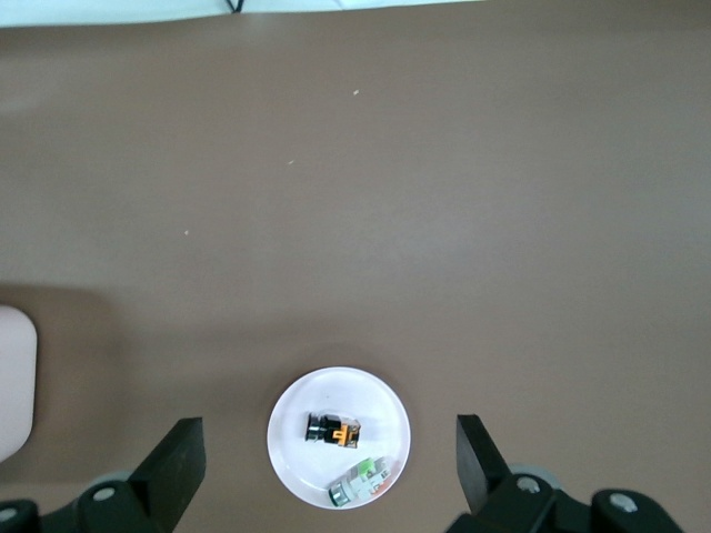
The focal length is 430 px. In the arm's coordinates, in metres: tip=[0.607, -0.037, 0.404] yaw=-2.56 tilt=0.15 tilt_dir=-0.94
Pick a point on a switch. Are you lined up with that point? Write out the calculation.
Switch: at (358, 485)
Spot straight below the gripper: (349, 322)
Gap right in the picture ≈ 0.010 m
Gap up in the picture ≈ -0.202 m
Picture right, in the arm's axes = (cos(yaw), sin(yaw)) = (cos(-2.56), sin(-2.56)) = (-0.836, -0.549)
Picture up, in the arm's axes = (-sin(yaw), cos(yaw)) = (0.549, -0.836)
Move = gap right * picture right + gap up * picture up = 0.010 * (-0.836, -0.549) + (-0.202) * (0.549, -0.836) = (-0.119, 0.163) m
New position = tip + move = (0.607, -0.037) + (-0.119, 0.163) = (0.488, 0.126) m
Length of the move = sqrt((-0.119)^2 + 0.163^2) = 0.202 m
Lined up (within 0.02 m)? 0.202 >= 0.02, so no
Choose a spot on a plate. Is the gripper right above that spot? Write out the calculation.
Plate: at (291, 401)
Spot straight below the gripper: (349, 322)
Gap right in the picture ≈ -0.076 m
Gap up in the picture ≈ -0.102 m
Picture right, in the arm's axes = (cos(yaw), sin(yaw)) = (cos(-2.56), sin(-2.56)) = (-0.836, -0.549)
Picture up, in the arm's axes = (-sin(yaw), cos(yaw)) = (0.549, -0.836)
Move = gap right * picture right + gap up * picture up = -0.076 * (-0.836, -0.549) + (-0.102) * (0.549, -0.836) = (0.008, 0.127) m
New position = tip + move = (0.607, -0.037) + (0.008, 0.127) = (0.615, 0.090) m
Length of the move = sqrt(0.008^2 + 0.127^2) = 0.127 m
Lined up (within 0.02 m)? 0.127 >= 0.02, so no
